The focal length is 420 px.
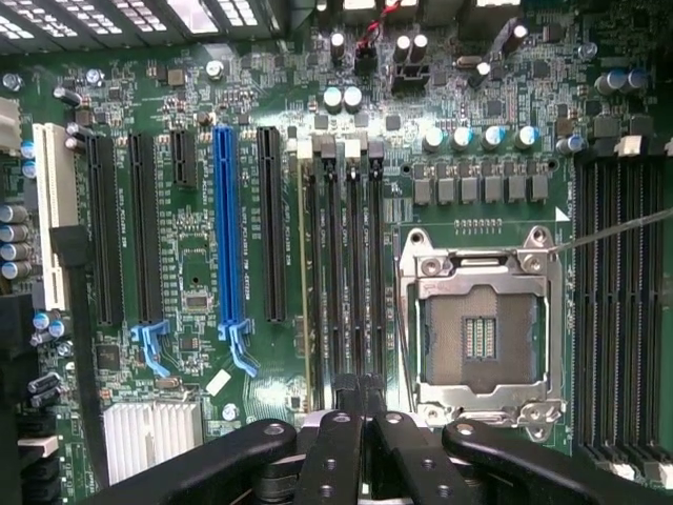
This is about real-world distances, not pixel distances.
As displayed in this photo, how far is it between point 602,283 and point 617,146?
0.061 meters

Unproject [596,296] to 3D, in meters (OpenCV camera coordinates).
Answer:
(0.122, 0.018, 0.192)

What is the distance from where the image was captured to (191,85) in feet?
0.645

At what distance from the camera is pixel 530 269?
0.187 m

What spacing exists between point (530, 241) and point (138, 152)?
0.186m

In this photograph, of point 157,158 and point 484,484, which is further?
point 157,158

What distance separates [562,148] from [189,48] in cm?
18.0

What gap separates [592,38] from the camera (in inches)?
7.32

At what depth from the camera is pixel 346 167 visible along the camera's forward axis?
0.606 ft

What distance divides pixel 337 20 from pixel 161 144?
10.2 centimetres

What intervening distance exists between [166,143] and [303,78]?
0.073 metres

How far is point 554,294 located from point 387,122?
111 millimetres

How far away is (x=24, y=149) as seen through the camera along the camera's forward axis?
0.636 ft

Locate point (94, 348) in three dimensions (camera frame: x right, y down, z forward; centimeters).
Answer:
(-12.1, 4.6, 20.7)

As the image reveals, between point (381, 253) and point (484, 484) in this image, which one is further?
point (381, 253)

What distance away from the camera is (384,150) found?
0.193 metres

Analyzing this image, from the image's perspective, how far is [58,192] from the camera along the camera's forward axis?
19.0cm

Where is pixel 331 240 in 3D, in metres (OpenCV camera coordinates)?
(-0.002, -0.008, 0.194)

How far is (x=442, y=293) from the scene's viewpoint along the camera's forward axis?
0.622 ft

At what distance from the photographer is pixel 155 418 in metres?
0.197
